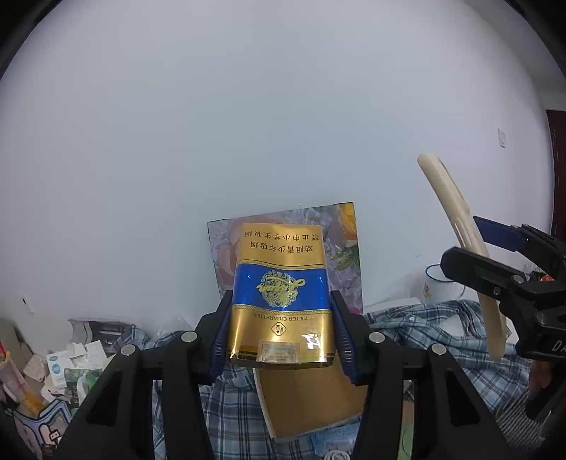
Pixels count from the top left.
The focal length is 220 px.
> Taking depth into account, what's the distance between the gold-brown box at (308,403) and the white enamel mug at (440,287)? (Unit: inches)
About 16.3 in
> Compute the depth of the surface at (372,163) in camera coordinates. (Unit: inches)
About 17.5 in
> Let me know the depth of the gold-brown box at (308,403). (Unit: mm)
About 289 mm
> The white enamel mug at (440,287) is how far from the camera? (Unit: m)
About 0.432 m
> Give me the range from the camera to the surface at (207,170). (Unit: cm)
About 38.6 cm
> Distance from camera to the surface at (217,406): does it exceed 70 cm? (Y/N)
N
